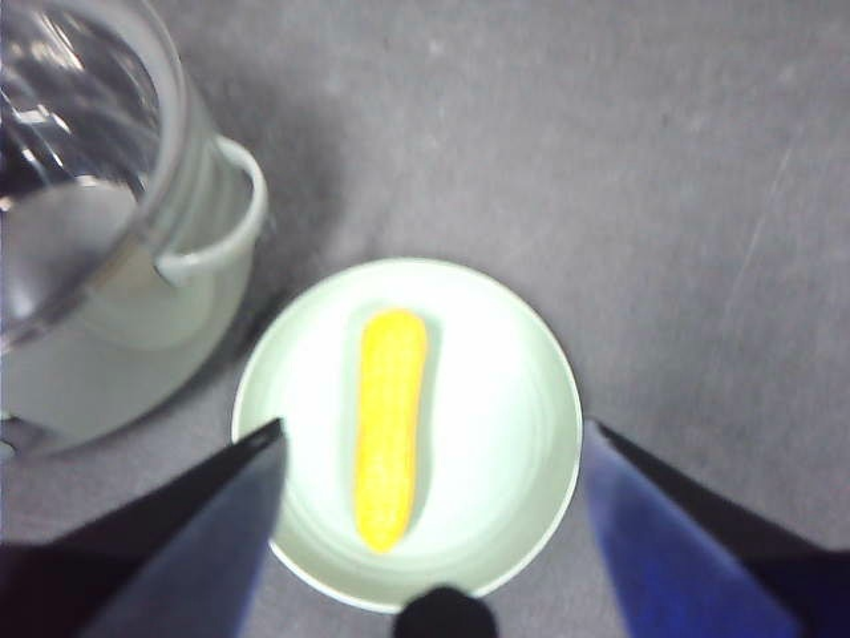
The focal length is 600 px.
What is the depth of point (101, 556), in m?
0.070
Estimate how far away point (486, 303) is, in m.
0.381
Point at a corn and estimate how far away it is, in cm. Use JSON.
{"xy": [387, 425], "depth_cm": 32.7}
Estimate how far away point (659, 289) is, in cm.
40.9
